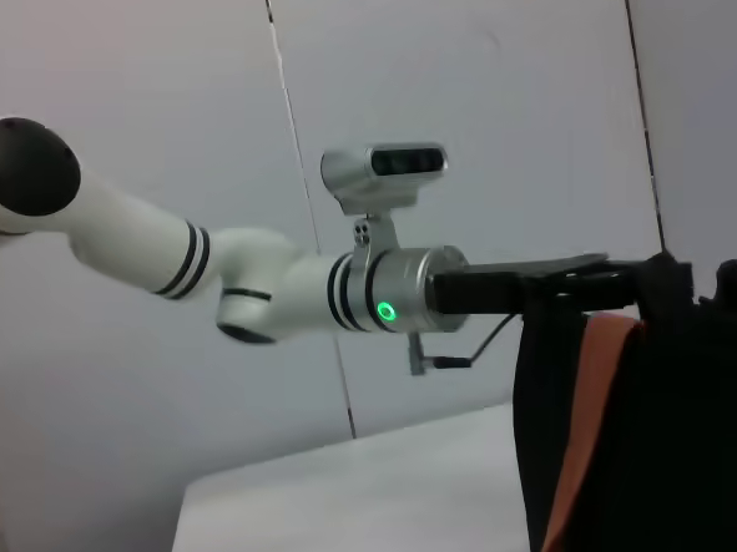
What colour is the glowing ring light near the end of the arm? Green
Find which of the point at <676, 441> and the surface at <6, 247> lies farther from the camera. surface at <6, 247>
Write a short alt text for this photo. A robot arm with a camera mounted on it reaches toward dark fabric in front of a pale panelled wall.
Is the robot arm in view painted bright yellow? No, it's white with black bands.
